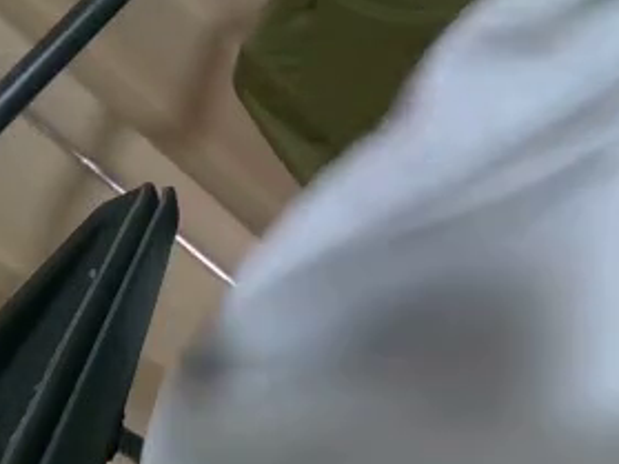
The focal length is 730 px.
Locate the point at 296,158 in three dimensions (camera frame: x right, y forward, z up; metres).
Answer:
(-0.014, 0.804, 0.079)

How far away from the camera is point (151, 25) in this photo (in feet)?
2.440

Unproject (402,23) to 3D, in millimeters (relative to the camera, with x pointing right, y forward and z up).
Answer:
(87, 680, 194)

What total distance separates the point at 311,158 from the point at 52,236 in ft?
0.902

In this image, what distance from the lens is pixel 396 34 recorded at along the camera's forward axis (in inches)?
27.16

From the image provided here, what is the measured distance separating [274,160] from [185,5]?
193 millimetres

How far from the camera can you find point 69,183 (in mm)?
719

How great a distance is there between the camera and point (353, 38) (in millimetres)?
699

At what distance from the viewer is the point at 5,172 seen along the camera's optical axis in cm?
70.4

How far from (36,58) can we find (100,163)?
0.194 meters

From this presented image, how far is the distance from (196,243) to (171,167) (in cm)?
9.7

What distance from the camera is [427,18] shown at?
0.677m

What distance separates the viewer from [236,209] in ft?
2.671

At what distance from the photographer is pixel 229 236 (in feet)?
2.556

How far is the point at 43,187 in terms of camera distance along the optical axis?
71.8cm

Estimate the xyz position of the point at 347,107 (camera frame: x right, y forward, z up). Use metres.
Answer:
(0.039, 0.755, 0.127)
